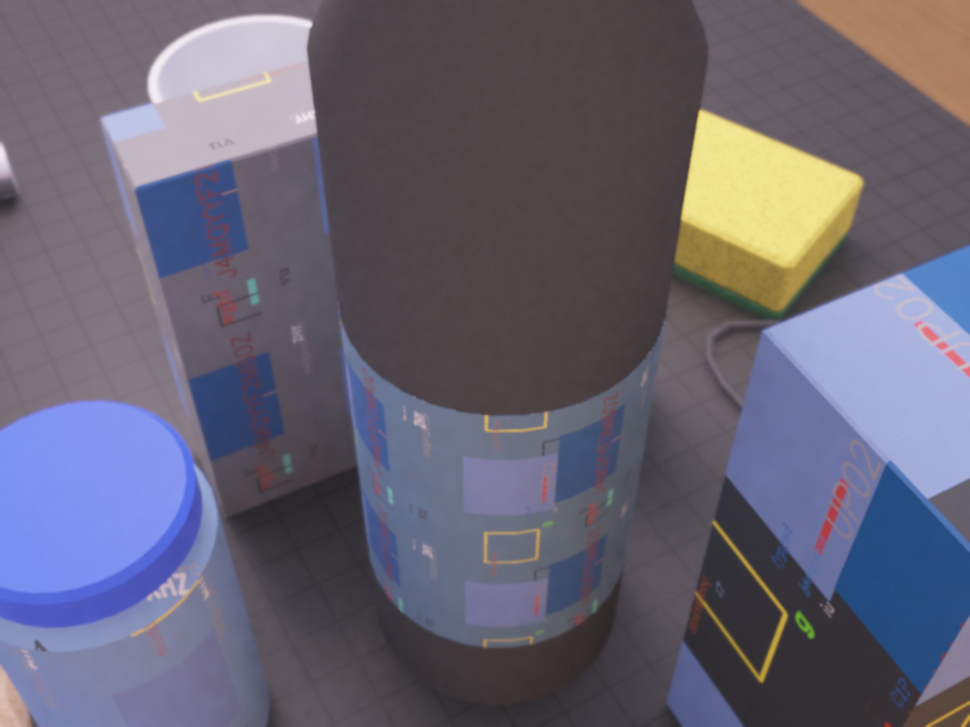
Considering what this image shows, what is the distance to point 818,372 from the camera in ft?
0.848

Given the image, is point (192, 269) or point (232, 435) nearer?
point (192, 269)

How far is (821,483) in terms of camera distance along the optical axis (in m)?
0.268

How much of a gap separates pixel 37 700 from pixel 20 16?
0.493 metres

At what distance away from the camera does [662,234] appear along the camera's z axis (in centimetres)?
27.0

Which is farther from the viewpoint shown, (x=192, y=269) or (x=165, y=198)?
(x=192, y=269)

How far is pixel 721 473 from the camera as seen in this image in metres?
0.471

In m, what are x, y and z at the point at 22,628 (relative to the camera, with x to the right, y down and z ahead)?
(-0.115, 0.066, 0.295)

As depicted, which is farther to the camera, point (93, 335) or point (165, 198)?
point (93, 335)

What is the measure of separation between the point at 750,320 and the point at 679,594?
147mm

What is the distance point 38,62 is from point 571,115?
0.517 metres

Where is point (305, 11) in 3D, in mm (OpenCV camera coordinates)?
(-105, -206, 694)

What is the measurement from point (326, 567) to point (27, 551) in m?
0.163

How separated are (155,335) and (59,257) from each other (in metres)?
0.074

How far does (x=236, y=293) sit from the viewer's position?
379mm

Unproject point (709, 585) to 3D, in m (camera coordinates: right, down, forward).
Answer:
(0.064, 0.064, 0.341)

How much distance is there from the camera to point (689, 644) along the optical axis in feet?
1.211

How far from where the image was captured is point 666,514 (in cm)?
45.7

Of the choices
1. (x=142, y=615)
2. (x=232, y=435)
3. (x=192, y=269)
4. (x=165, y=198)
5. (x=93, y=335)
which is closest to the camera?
(x=142, y=615)

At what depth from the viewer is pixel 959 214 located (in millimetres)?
575

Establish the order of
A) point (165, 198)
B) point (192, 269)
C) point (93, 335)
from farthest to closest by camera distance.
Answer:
1. point (93, 335)
2. point (192, 269)
3. point (165, 198)

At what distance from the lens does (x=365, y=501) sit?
0.366 m

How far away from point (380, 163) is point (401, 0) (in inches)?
1.29
